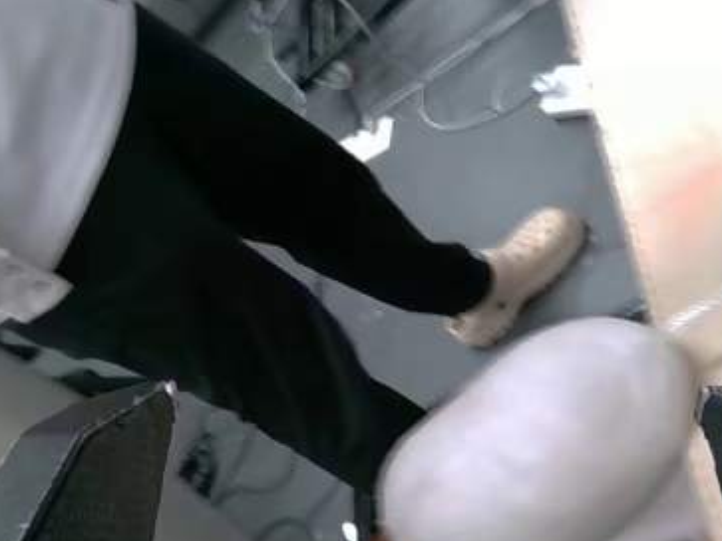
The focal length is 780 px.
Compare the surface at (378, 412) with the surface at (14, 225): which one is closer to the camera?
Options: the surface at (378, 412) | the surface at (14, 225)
the surface at (14, 225)
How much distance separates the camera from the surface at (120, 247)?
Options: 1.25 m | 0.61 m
0.61 m
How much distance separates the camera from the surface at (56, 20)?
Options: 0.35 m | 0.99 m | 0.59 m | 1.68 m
0.59 m
